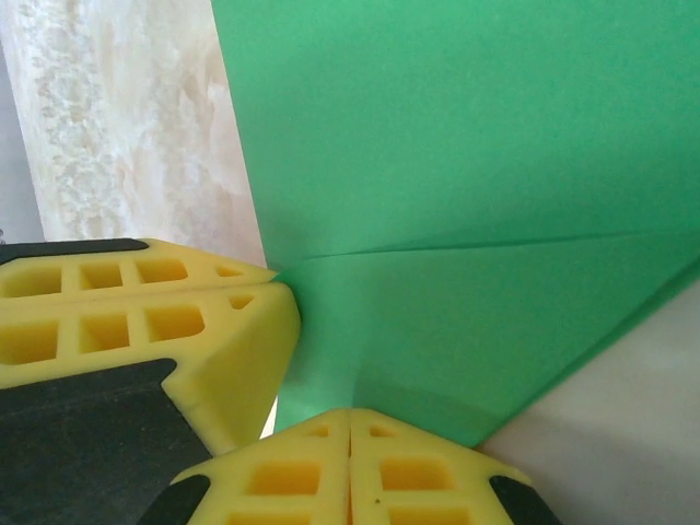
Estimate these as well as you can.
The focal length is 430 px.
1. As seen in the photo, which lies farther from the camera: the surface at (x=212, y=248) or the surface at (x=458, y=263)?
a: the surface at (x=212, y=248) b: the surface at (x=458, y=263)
a: the surface at (x=212, y=248)
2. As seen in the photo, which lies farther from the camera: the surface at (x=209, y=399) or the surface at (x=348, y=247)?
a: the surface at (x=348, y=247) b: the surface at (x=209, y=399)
a: the surface at (x=348, y=247)
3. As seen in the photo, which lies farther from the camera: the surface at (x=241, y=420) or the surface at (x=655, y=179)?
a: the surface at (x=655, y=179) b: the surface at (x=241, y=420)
b: the surface at (x=241, y=420)
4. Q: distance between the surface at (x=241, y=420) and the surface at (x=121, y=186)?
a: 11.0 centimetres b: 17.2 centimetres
b: 17.2 centimetres
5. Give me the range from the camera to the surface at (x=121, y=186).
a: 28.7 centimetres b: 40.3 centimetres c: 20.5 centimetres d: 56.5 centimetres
c: 20.5 centimetres
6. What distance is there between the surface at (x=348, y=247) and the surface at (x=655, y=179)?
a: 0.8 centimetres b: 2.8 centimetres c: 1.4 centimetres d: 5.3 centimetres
d: 5.3 centimetres
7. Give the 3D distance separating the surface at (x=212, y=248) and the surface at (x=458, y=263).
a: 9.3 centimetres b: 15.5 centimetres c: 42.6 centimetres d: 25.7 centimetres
a: 9.3 centimetres
